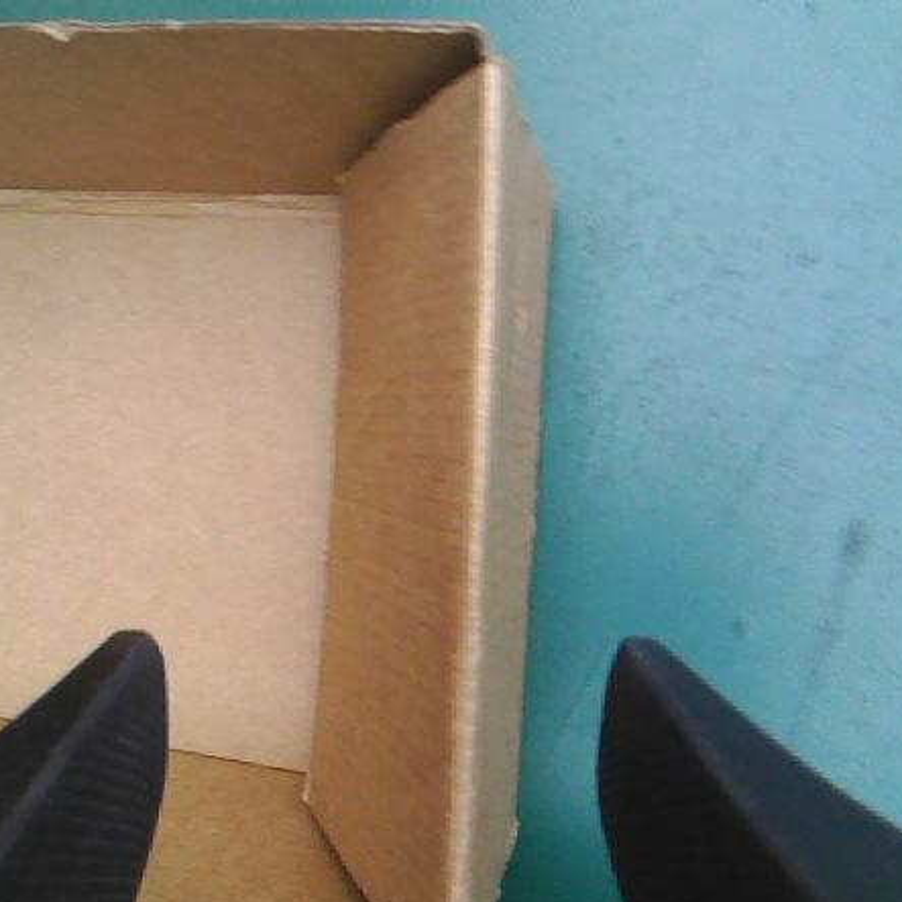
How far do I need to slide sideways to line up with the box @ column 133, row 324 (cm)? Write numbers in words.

eight centimetres left

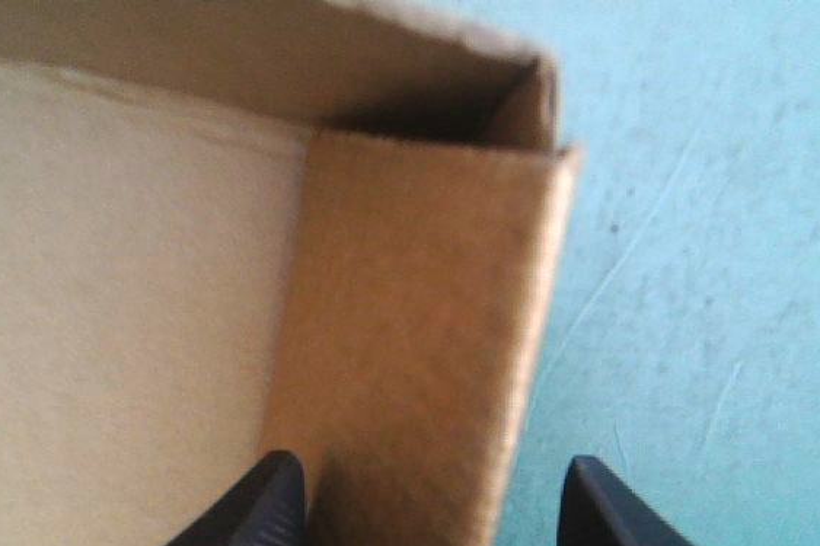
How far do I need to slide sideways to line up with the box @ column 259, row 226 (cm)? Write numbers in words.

four centimetres left

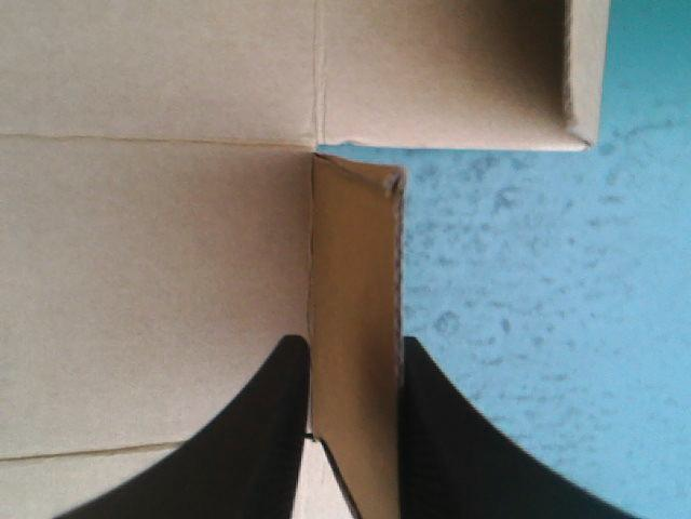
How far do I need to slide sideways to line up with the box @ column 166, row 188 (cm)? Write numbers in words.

five centimetres left

